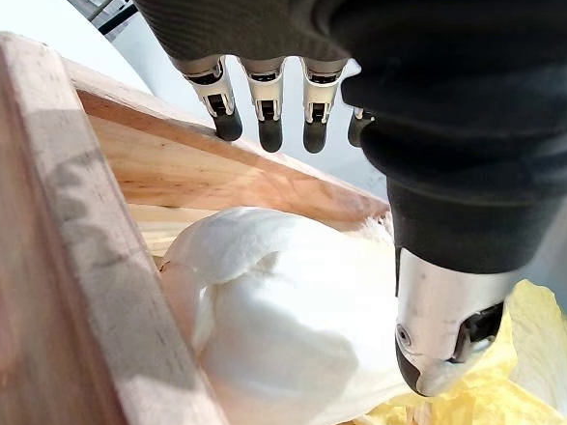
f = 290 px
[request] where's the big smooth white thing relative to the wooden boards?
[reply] It's next to the wooden boards, on their inner side.
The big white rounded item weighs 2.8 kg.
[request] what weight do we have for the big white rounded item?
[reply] It weighs 2.8 kg.
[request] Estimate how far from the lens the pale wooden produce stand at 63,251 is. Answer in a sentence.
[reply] From the viewpoint of this photo, the pale wooden produce stand at 63,251 is 5.9 centimetres away.
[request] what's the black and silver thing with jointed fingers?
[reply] a robotic hand
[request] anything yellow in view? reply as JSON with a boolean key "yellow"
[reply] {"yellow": true}
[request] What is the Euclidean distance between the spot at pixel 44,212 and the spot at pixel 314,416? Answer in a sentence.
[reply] The spot at pixel 44,212 and the spot at pixel 314,416 are 9.9 centimetres apart.
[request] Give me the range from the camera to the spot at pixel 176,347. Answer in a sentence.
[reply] The spot at pixel 176,347 sits 6.3 centimetres from the camera.
